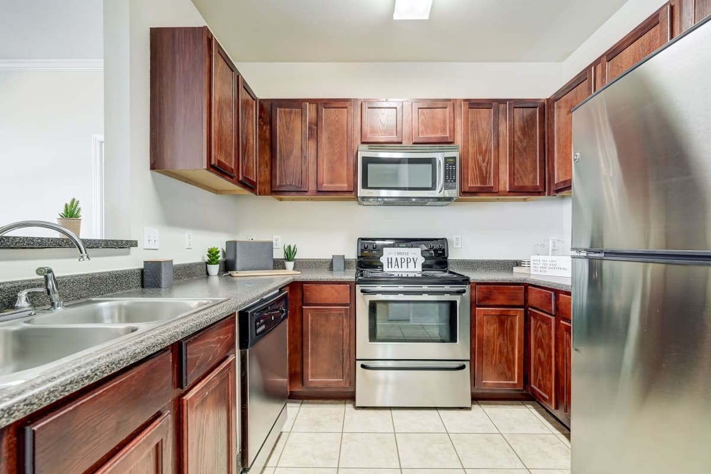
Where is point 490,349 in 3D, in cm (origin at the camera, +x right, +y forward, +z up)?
(89, 215, -74)

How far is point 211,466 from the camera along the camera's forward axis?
1.06m

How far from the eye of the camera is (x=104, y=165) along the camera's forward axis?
149cm

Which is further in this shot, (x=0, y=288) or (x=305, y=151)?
(x=305, y=151)

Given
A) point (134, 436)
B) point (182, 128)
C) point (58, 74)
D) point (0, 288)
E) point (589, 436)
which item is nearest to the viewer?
point (134, 436)

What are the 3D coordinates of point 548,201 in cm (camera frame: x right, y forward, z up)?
(163, 273, 30)

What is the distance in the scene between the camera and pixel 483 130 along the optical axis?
7.94ft

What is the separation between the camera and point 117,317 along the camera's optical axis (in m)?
1.19

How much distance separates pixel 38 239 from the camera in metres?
1.07

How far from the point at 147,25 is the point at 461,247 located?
2.51 metres

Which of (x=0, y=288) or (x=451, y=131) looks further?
(x=451, y=131)

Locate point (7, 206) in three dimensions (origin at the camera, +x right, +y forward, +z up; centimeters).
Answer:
(-267, 250, 23)

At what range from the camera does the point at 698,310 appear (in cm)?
79

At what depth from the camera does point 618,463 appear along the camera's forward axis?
102 centimetres

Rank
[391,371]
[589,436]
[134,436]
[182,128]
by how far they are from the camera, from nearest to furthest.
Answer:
[134,436], [589,436], [182,128], [391,371]

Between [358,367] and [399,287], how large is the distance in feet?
1.95

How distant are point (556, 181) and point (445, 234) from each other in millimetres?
880

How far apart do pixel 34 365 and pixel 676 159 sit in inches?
69.0

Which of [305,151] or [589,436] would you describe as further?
[305,151]

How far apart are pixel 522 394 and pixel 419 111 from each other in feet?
6.89

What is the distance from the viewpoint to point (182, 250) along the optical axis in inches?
76.7

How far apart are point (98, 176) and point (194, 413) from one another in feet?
7.61

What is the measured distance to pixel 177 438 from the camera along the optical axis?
897 mm
